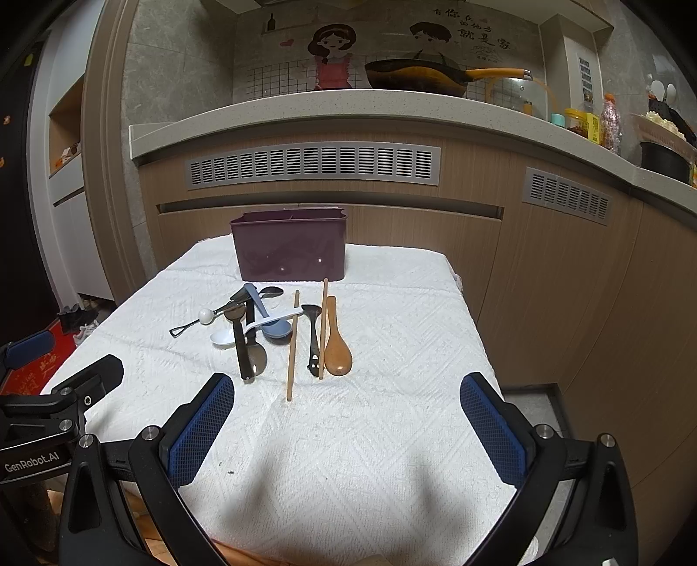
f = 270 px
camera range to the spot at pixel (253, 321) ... 34.3 centimetres
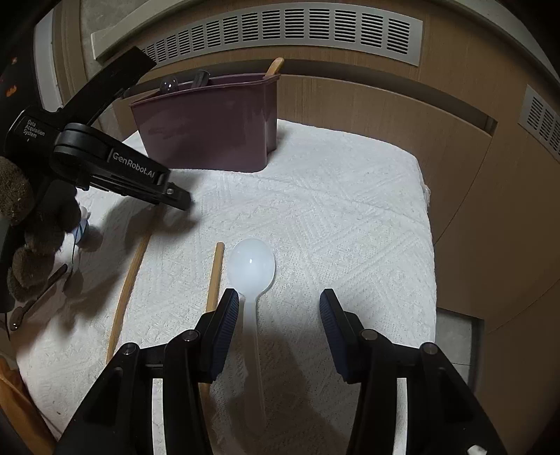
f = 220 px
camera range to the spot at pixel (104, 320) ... 12.5 centimetres
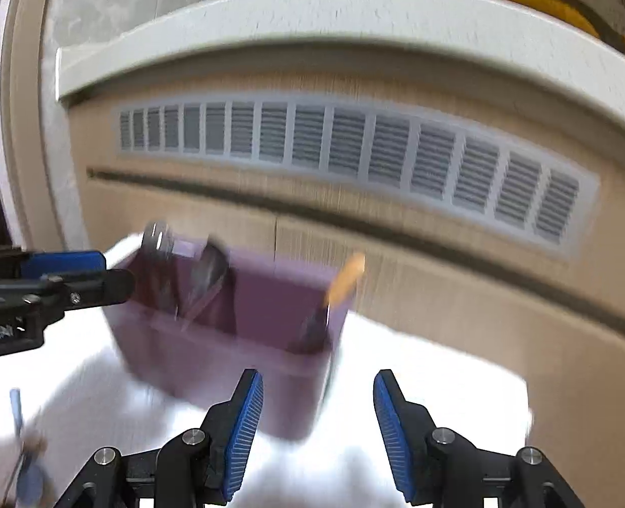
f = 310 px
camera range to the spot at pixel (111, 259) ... 41.2 centimetres
